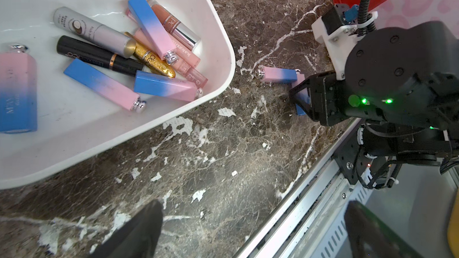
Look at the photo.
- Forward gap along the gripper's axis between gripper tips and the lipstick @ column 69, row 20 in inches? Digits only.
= 6.1
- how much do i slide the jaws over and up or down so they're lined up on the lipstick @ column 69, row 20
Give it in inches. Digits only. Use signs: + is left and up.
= [7.6, 2.7]
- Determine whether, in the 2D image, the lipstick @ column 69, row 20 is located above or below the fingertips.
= above
